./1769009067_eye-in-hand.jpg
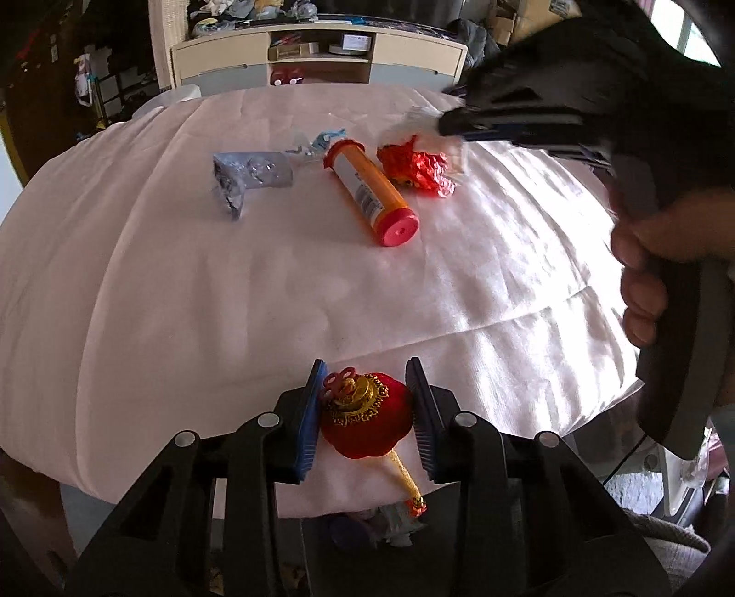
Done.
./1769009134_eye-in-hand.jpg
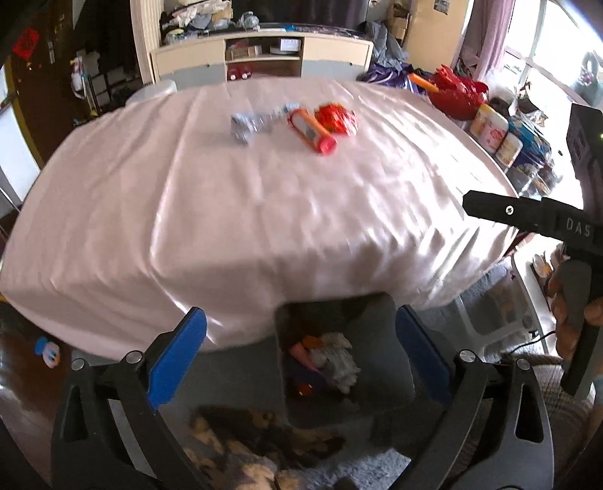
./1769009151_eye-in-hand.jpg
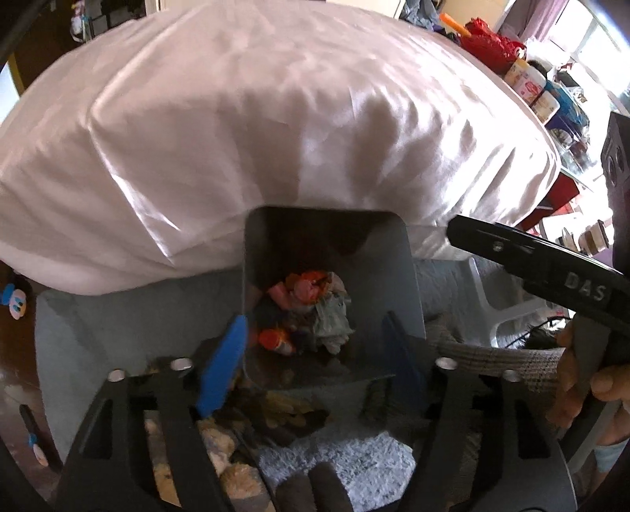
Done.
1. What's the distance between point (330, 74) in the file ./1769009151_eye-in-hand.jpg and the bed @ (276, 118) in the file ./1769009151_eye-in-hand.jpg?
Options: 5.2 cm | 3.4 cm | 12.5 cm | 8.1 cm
5.2 cm
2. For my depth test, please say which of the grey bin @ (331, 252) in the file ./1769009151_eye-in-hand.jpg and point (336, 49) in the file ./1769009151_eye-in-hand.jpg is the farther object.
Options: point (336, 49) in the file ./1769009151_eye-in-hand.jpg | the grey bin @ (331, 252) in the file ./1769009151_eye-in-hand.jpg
the grey bin @ (331, 252) in the file ./1769009151_eye-in-hand.jpg
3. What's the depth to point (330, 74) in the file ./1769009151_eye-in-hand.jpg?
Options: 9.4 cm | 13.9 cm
13.9 cm
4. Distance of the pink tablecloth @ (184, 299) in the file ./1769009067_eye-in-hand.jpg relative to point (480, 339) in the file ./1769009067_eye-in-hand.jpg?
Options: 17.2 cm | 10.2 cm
17.2 cm
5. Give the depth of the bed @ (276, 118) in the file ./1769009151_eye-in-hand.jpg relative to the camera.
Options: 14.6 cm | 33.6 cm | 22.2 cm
14.6 cm
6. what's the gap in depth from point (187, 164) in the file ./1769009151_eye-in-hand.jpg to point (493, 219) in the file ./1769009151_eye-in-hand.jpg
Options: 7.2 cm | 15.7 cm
15.7 cm
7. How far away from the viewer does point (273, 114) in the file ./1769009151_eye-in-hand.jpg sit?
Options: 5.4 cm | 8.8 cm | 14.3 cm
14.3 cm
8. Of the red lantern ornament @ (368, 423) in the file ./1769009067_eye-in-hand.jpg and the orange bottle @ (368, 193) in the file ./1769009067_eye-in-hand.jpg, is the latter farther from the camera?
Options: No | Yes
Yes
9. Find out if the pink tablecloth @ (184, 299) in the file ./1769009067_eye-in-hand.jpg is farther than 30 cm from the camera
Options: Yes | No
No
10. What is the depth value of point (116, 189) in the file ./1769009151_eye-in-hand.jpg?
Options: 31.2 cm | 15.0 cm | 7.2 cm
15.0 cm
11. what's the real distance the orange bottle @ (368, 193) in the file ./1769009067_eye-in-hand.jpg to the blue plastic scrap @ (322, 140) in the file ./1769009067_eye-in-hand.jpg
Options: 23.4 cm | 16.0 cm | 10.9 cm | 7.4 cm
7.4 cm
